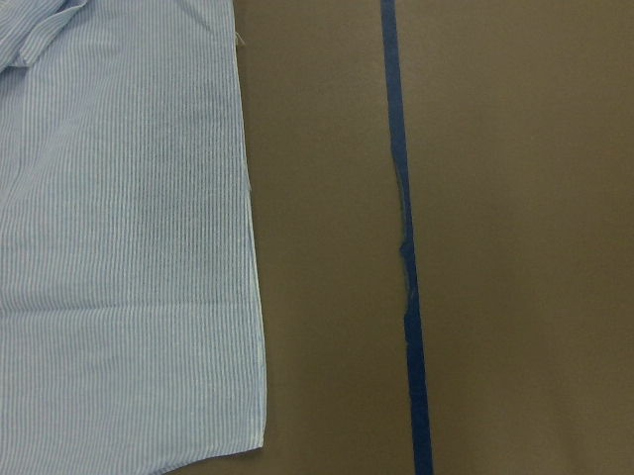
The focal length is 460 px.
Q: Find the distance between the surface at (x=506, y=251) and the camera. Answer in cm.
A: 27.6 centimeters
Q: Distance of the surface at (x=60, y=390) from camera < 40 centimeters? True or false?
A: True
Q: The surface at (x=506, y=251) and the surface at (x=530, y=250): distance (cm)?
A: 1.4 centimeters
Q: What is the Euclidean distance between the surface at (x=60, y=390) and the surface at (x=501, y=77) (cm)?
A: 33.7 centimeters
